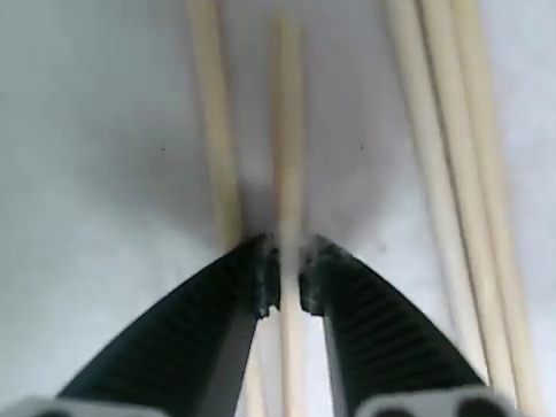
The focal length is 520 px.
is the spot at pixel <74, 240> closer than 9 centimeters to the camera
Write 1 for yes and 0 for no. 0
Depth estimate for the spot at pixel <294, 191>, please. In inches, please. 5.3
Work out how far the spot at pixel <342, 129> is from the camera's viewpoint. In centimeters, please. 12.8
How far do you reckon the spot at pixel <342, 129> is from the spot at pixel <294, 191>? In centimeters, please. 2.0
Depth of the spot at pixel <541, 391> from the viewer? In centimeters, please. 14.8
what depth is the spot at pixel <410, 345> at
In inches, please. 3.8
